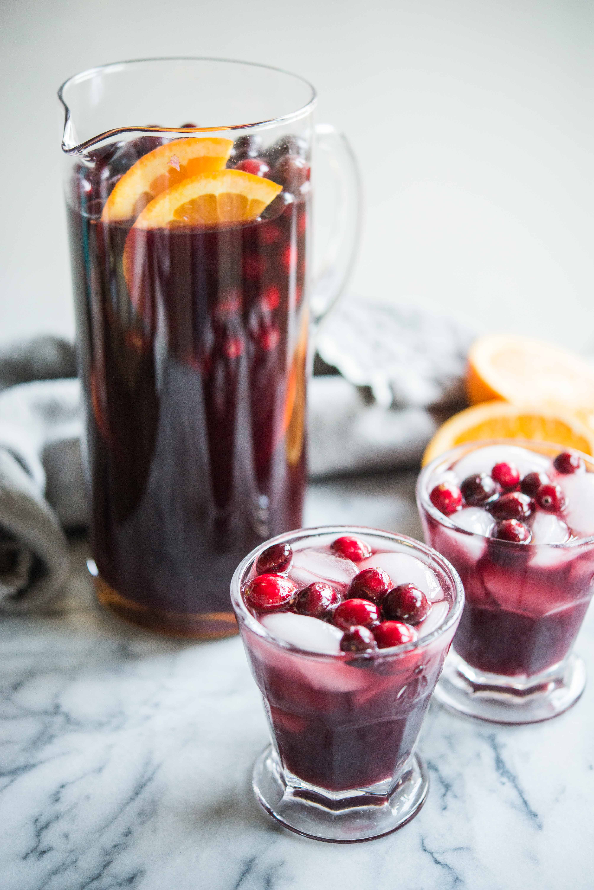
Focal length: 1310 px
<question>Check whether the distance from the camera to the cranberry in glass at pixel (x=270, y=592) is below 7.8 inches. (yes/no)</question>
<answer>No.</answer>
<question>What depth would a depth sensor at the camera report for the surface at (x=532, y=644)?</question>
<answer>21.5 inches.</answer>
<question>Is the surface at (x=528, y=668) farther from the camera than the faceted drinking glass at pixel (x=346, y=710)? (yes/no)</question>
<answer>Yes.</answer>
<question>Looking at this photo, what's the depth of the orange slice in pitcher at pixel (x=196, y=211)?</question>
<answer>20.2 inches.</answer>
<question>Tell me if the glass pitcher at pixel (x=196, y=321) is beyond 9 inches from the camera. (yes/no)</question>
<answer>Yes.</answer>
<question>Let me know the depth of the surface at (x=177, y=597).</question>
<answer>23.2 inches.</answer>
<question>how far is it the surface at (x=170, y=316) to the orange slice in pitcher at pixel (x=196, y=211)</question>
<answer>1.8 inches.</answer>
